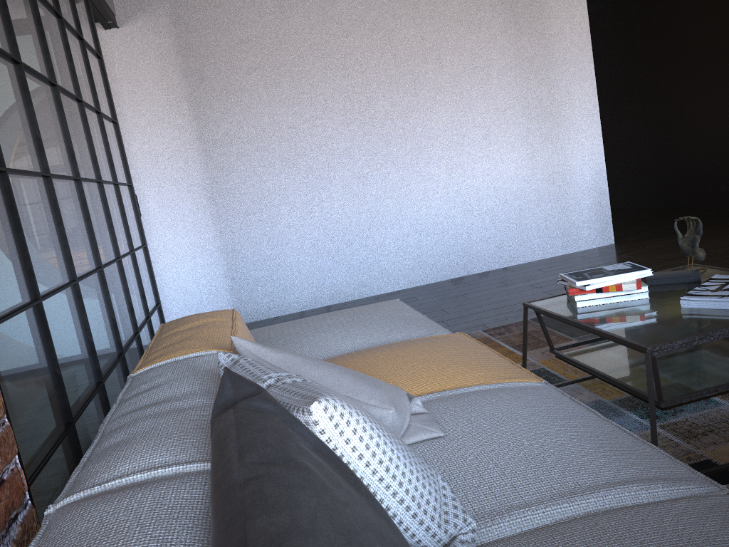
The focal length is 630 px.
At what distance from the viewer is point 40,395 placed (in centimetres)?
169

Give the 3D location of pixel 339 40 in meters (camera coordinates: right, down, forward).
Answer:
(-0.20, -1.86, 4.97)

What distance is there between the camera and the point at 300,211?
5080mm

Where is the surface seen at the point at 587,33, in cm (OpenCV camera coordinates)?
(190, -207, 537)

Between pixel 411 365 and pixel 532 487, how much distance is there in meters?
0.82

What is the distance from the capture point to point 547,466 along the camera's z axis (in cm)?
117

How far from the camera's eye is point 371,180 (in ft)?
16.9

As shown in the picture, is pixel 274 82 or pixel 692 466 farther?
pixel 274 82

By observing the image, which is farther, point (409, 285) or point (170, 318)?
point (409, 285)

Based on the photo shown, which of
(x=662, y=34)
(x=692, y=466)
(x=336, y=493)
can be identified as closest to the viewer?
(x=336, y=493)

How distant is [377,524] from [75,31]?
3.18m

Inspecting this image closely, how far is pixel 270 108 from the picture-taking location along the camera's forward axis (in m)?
4.93

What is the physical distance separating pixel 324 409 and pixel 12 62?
1.86 meters

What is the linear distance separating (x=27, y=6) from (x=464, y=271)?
3839mm

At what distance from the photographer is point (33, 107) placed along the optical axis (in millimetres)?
2125

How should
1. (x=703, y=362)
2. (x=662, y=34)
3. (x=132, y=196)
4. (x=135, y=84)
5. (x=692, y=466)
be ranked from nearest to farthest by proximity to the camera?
1. (x=692, y=466)
2. (x=703, y=362)
3. (x=132, y=196)
4. (x=135, y=84)
5. (x=662, y=34)

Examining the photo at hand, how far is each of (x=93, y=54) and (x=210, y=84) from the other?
134cm

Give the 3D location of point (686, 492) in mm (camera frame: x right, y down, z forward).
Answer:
(553, 369, 1084)

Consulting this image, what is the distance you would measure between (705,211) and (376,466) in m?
6.72

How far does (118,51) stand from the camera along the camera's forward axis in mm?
4672

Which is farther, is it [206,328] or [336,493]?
[206,328]

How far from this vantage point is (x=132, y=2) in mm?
4650

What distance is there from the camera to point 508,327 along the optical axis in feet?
11.8
